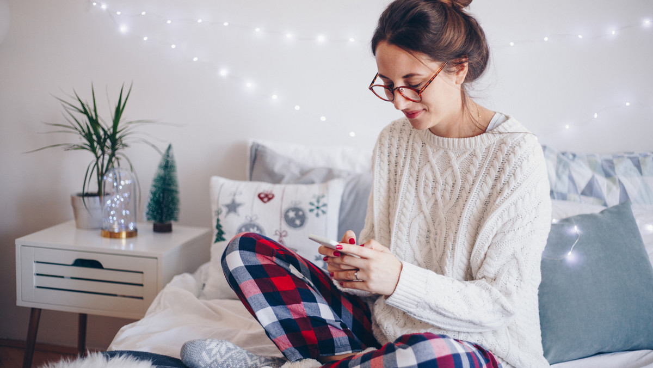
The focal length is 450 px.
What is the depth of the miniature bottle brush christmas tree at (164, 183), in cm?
177.4
